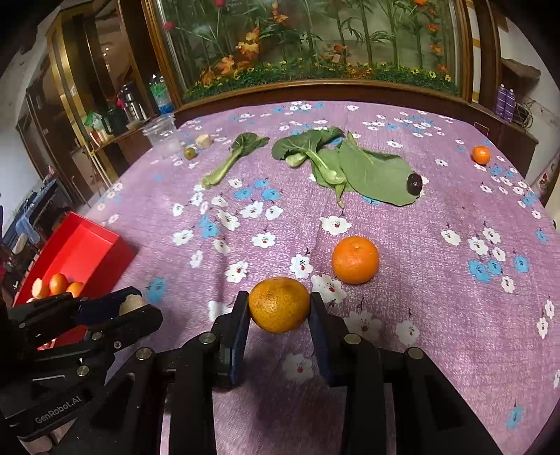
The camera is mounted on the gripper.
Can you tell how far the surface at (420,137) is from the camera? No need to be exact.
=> 0.29 m
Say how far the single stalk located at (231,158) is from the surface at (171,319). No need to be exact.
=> 0.24 m
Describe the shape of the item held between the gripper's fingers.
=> It is round, like a ball.
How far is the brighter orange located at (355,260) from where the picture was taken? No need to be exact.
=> 0.13 m
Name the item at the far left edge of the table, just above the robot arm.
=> a red bin holding produce
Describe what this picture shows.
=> Black robotic grippers reach over a table with a purple floral tablecloth, where fruit and leafy greens are spread out and a planted display stands behind.
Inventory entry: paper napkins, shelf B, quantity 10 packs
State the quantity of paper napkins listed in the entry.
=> 10 packs
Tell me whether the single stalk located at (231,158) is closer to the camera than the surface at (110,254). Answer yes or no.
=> no
